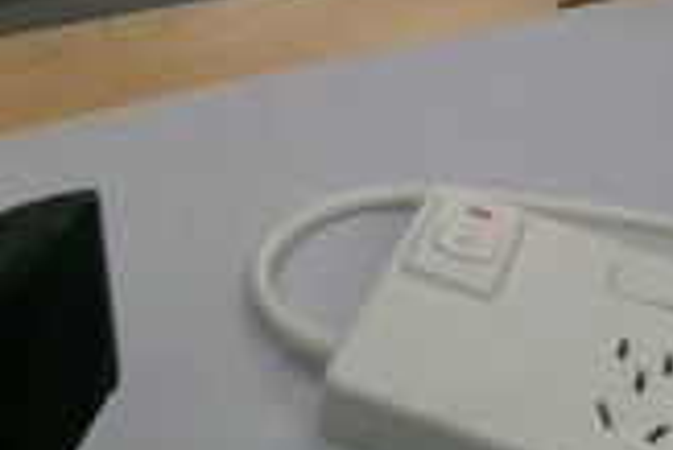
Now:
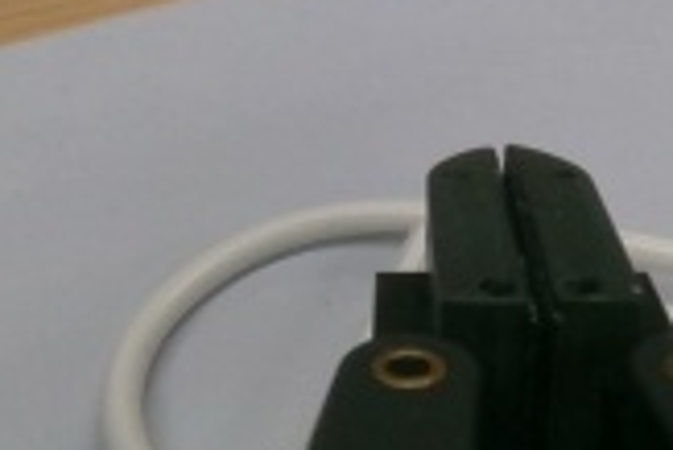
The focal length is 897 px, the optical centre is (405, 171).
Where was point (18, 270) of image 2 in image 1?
[184, 222]
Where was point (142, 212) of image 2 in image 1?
[255, 192]
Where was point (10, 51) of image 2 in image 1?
[159, 101]
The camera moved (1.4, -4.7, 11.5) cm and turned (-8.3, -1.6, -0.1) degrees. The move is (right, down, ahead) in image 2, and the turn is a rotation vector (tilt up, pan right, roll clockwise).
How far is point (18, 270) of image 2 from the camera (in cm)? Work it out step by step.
Same point in image 1: (184, 222)
Lens distortion: small
Without the rotation = (184, 222) rotated by (8.3, 1.6, 0.1) degrees = (210, 92)
Shift in x = 210 - 18 = 192 px
Pixels from centre = 210 - 405 = -195 px
Depth = (focal length * move right - pixels from centre * move ahead) / shift = (897 * 1.4 - (-195) * 11.5) / 192 = (1255.8 - (-2242.5)) / 192 = 3498.3 / 192 = 18.2 cm
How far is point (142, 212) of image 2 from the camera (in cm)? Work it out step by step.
Same point in image 1: (255, 192)
Lens distortion: small
Without the rotation = (255, 192) rotated by (8.3, 1.6, 0.1) degrees = (280, 61)
Shift in y = 61 - 212 = -151 px
Pixels from centre = 61 - 171 = -110 px
Depth = (focal length * move down - pixels from centre * move ahead) / shift = (897 * (-4.7) - (-110) * 11.5) / (-151) = (-4215.9 - (-1265)) / (-151) = -2950.9 / (-151) = 19.5 cm
